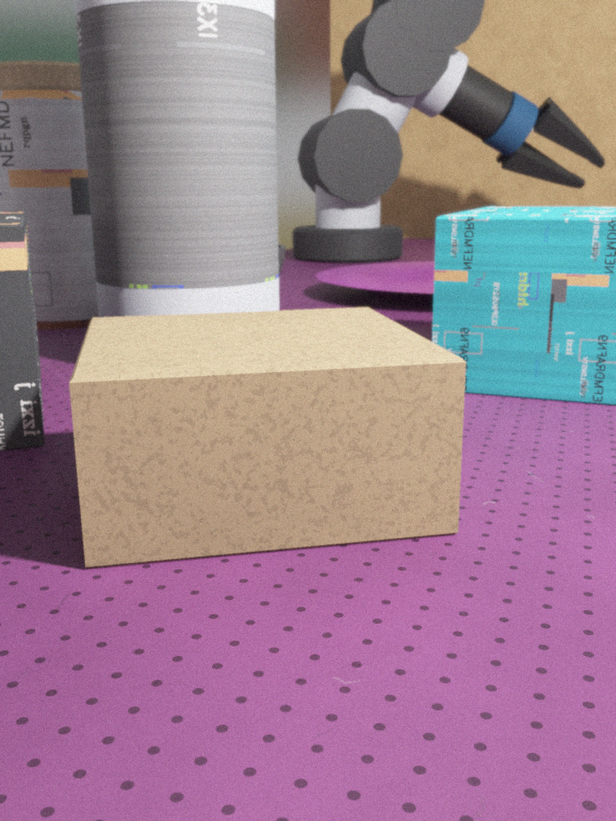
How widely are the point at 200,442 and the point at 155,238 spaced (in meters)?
0.192

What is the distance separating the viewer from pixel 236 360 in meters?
0.192

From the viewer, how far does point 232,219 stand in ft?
1.177

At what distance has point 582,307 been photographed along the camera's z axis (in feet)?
1.029

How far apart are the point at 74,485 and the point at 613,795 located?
16.9 centimetres

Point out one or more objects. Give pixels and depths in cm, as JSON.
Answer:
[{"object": "box", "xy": [262, 434], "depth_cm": 18.7}]

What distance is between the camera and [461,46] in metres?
1.152

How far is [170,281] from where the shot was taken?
358 millimetres

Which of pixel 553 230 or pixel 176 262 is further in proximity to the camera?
pixel 176 262

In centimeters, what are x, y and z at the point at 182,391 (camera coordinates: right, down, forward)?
(-2.8, -0.4, 18.1)

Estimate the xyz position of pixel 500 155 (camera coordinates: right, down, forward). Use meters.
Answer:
(0.223, -0.295, 0.951)

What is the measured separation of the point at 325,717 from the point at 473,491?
0.111 meters

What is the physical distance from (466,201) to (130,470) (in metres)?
1.103

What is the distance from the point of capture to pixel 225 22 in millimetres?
338

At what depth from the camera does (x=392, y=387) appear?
0.190m

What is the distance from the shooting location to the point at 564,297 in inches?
12.40

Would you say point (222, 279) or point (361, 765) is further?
point (222, 279)

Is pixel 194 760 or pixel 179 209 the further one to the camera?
pixel 179 209
